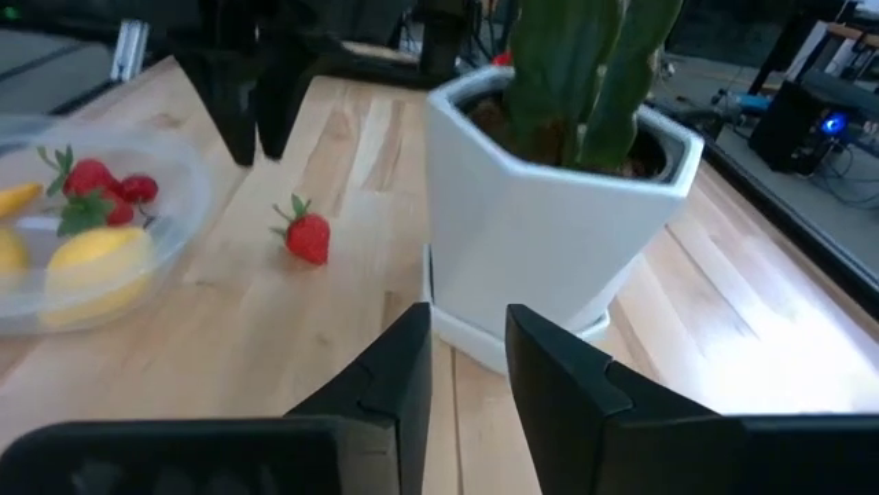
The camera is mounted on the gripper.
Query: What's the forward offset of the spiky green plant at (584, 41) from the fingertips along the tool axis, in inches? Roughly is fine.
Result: about 4 in
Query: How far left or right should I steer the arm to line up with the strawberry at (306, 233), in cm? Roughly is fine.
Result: left 10 cm
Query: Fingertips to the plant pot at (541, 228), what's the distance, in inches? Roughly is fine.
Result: about 4 in
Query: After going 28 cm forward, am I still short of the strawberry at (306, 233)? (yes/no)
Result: no
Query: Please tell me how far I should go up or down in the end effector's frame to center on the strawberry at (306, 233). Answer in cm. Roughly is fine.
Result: down 4 cm
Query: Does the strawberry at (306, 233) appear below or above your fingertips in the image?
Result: above
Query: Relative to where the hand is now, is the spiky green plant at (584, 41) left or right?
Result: right
